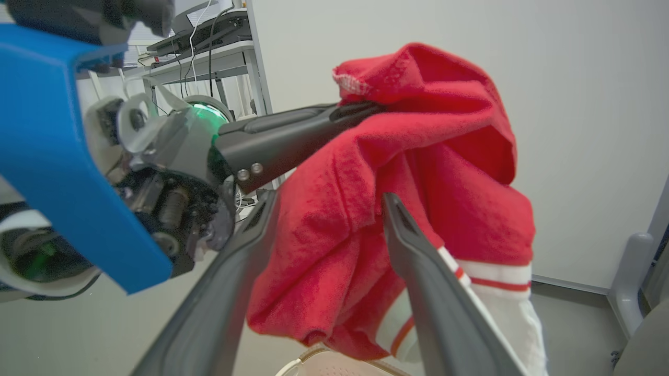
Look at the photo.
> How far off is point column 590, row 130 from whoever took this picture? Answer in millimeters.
488 mm
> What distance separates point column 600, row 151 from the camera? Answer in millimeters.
492 mm
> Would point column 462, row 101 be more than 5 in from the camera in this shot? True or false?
false
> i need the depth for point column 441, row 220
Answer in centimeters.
13.5 cm
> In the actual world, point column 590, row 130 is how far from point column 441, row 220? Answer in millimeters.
598 mm
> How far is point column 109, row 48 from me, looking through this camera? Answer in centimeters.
8.1 cm
